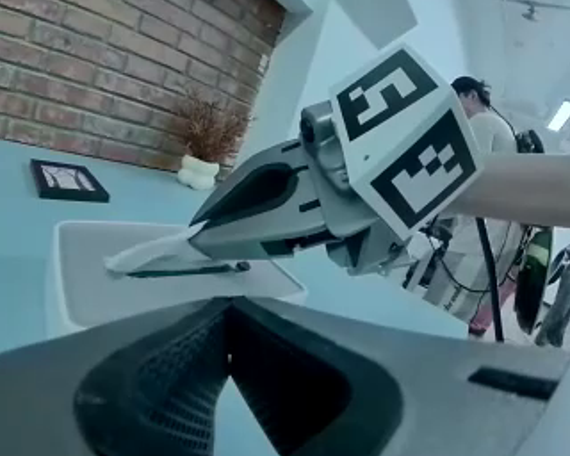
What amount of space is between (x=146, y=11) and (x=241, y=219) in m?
0.691

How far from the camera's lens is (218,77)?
0.736m

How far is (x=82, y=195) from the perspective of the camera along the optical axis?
34.5 cm

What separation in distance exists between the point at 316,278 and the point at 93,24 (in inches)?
29.33

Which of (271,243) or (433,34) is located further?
(433,34)

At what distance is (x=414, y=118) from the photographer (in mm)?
119

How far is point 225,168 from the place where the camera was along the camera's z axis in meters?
0.927

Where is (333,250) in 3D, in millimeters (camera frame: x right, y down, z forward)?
(39, 18, 221)

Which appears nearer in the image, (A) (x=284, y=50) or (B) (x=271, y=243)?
(B) (x=271, y=243)

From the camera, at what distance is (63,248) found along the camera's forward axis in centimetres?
15.4

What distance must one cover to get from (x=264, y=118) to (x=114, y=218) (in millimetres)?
664

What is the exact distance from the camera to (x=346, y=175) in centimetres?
15.7

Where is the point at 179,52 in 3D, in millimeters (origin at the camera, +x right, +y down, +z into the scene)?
(-283, -487, 604)

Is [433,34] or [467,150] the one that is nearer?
[467,150]

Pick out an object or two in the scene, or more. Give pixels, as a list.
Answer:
- box [89,259]

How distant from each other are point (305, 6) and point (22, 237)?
3.192 ft

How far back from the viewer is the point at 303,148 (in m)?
0.197

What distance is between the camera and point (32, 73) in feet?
1.196
